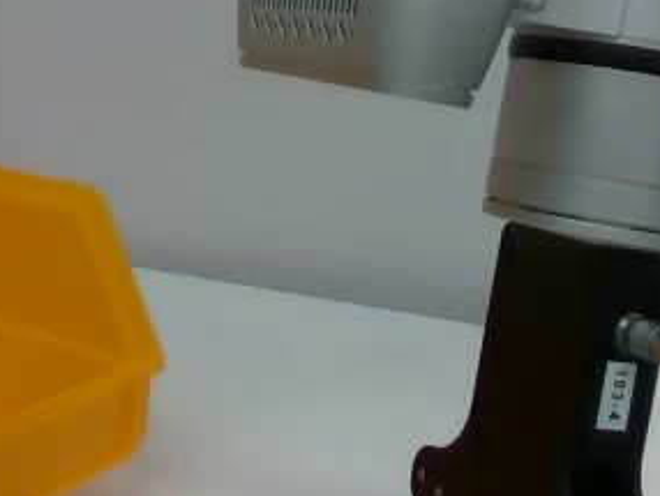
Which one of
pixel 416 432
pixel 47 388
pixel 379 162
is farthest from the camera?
pixel 379 162

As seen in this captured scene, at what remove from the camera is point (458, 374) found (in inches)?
28.96

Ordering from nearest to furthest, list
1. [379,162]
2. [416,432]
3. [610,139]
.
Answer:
[610,139]
[416,432]
[379,162]

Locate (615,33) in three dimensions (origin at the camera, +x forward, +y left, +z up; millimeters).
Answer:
(347, -68, 52)

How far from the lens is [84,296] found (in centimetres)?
51.6

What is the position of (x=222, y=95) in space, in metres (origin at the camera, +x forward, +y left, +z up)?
(0.857, 0.065, 0.093)

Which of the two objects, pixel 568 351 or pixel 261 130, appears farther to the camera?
pixel 261 130

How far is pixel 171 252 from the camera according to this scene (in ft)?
2.899

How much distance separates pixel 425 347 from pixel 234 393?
14.3 cm

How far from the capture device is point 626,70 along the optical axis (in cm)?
34.6

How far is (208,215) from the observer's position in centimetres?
87.6

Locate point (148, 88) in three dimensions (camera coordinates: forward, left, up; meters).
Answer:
(0.860, 0.111, 0.098)

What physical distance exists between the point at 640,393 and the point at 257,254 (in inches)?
21.07

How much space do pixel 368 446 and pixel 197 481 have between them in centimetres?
9.0

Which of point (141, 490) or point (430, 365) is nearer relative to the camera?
point (141, 490)

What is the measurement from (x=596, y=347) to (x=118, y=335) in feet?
0.679

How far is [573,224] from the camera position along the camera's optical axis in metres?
0.349

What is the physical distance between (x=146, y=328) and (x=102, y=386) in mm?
39

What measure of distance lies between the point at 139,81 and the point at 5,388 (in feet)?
1.173

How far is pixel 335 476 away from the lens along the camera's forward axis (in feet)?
1.932

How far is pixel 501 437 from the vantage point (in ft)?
1.203

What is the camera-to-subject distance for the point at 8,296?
21.06 inches

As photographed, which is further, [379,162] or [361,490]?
[379,162]
